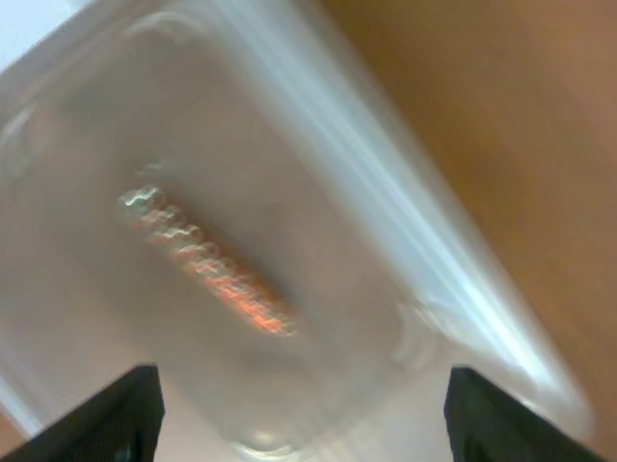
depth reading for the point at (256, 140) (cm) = 27.7
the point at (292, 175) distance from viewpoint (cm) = 28.0
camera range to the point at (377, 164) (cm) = 28.4
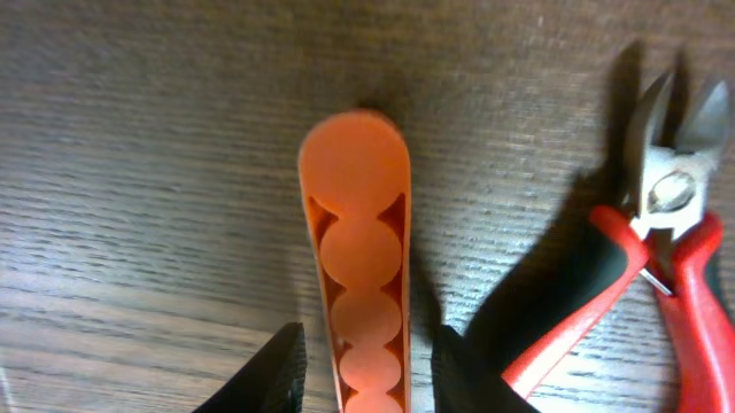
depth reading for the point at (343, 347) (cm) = 8.9
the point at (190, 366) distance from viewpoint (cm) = 10.9
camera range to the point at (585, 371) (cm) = 10.1
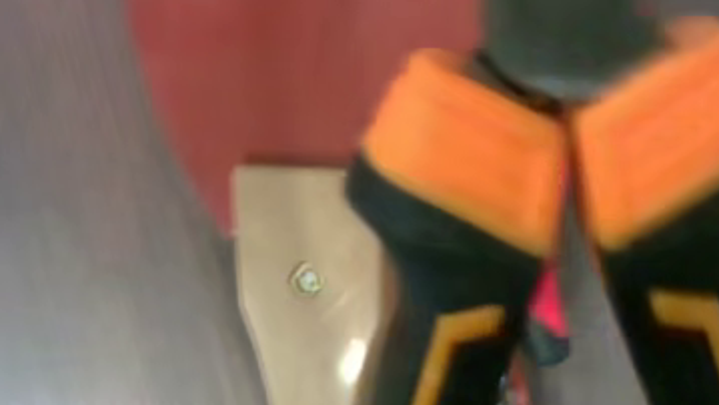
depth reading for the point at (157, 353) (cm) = 17.5
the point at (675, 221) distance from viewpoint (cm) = 5.9
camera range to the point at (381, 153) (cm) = 6.6
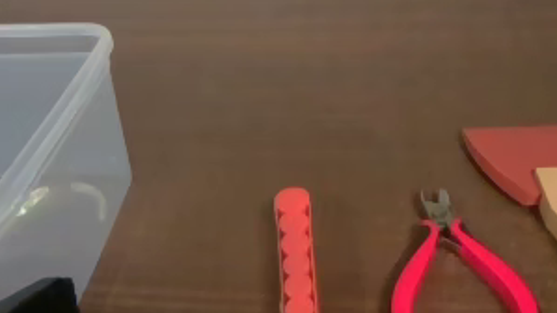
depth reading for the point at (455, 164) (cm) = 36.5
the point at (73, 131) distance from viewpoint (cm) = 28.8
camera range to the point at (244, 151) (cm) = 40.0
